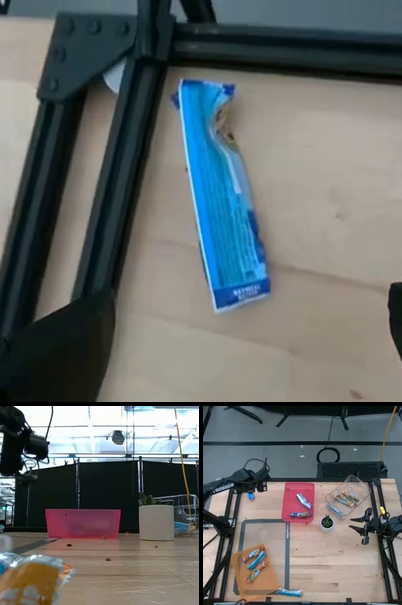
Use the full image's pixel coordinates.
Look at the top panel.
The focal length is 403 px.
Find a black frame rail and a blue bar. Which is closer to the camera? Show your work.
Black frame rail: pixel (118, 177), depth ≈ 24.4 cm
Blue bar: pixel (224, 191), depth ≈ 22.0 cm
Depths: 22.0 < 24.4
Closer: blue bar
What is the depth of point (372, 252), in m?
0.222
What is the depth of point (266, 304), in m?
0.232
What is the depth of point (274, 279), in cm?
23.2
